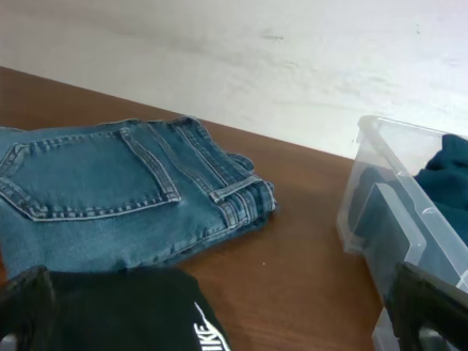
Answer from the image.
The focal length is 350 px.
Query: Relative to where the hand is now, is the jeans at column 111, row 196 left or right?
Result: Left.
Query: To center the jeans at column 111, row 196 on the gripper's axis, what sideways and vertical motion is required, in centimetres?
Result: Left 10.2 centimeters; down 9.5 centimeters.
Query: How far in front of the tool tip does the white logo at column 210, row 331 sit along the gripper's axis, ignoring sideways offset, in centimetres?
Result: 8.7 centimeters.
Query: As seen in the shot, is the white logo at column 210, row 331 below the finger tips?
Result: Yes.
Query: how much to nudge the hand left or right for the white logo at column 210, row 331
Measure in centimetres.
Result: Left 0.9 centimeters.
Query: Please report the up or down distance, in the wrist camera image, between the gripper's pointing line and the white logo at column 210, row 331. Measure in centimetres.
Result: Down 13.3 centimeters.
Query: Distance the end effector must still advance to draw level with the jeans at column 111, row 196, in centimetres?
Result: 19.3 centimeters.
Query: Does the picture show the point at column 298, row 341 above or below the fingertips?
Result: Below.
